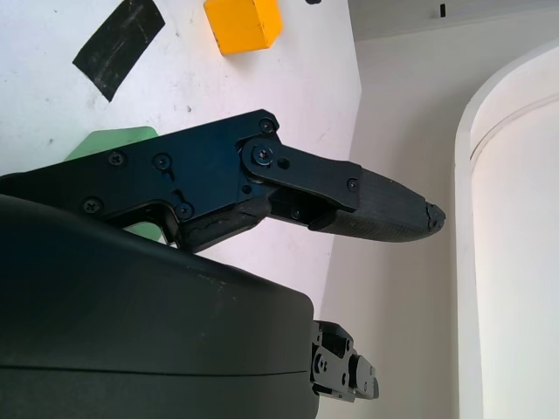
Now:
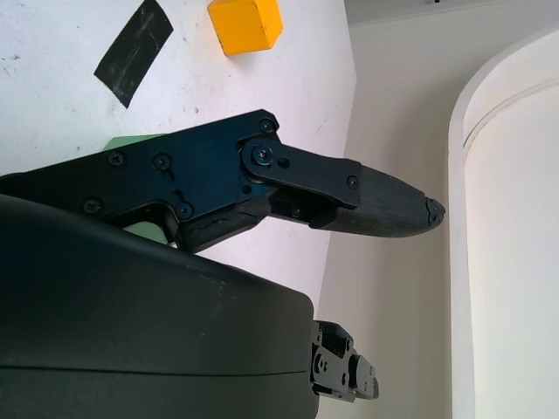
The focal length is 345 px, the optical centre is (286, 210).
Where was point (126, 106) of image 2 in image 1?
[109, 99]
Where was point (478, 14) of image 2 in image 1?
[485, 27]
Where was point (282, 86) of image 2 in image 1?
[283, 91]
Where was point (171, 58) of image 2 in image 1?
[162, 53]
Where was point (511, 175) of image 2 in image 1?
[519, 188]
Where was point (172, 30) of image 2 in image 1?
[164, 24]
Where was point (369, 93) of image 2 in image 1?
[375, 104]
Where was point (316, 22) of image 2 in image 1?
[321, 29]
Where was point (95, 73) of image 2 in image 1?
[74, 62]
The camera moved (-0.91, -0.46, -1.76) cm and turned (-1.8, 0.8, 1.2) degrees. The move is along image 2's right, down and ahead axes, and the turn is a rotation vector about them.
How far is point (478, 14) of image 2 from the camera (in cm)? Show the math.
Same point in image 1: (485, 27)
Lens distortion: small
Without the rotation = (485, 27) rotated by (1.8, -0.8, -1.2) degrees = (478, 10)
Shift in y = 10 - 14 = -4 px, too small to triangulate
Depth ≈ 161.3 cm
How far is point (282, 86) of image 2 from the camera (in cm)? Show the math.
Same point in image 1: (283, 91)
Lens distortion: small
Without the rotation = (283, 91) rotated by (1.8, -0.8, -1.2) degrees = (275, 79)
Shift in x = 275 - 282 = -7 px, too small to triangulate
Depth ≈ 50.2 cm
